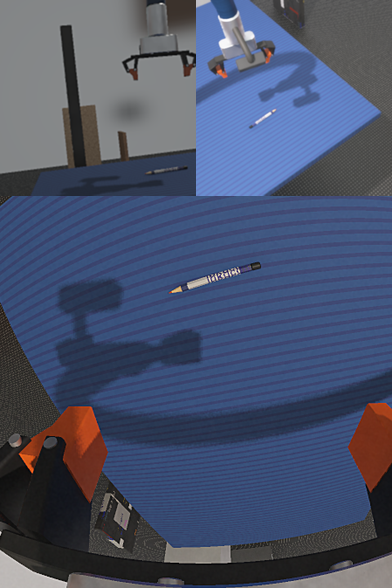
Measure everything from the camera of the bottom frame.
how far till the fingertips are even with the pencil The pencil lies ahead of the gripper tips, along the gripper axis, by 8 inches.
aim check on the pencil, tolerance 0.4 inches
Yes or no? No
